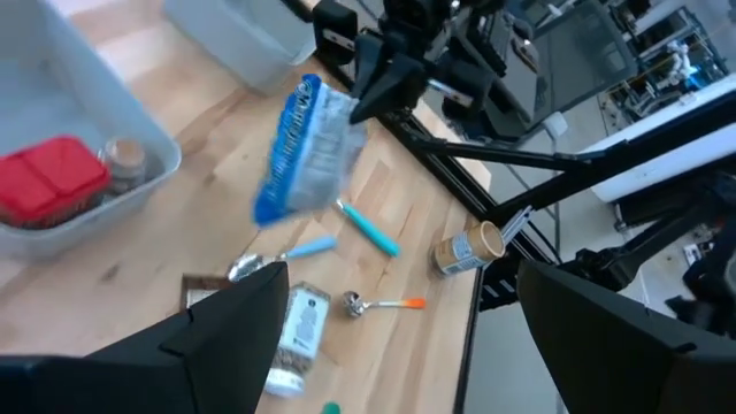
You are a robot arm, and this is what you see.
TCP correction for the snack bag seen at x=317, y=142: Left: 5.6cm, then up: 0.2cm
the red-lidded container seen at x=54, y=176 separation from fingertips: 28.2cm
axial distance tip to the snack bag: 22.2cm
